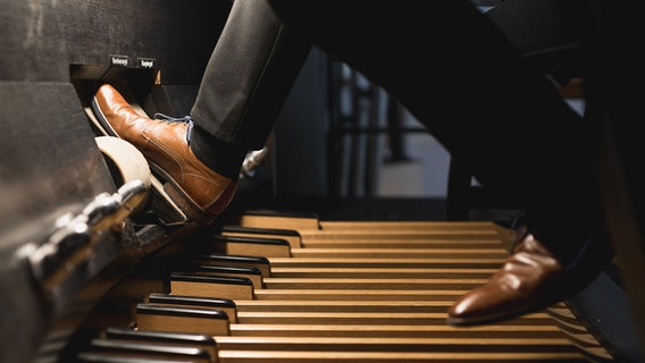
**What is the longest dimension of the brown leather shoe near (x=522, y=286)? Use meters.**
0.234 meters.

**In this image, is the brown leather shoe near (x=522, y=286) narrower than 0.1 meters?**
Yes.

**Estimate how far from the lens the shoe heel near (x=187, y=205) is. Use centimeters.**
That's 199.2 centimeters.

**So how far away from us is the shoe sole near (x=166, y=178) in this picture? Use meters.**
2.009 meters.

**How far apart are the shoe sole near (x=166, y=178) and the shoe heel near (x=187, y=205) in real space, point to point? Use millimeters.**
The distance is about 66 millimeters.

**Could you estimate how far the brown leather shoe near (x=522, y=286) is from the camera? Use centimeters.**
About 161.2 centimeters from the camera.

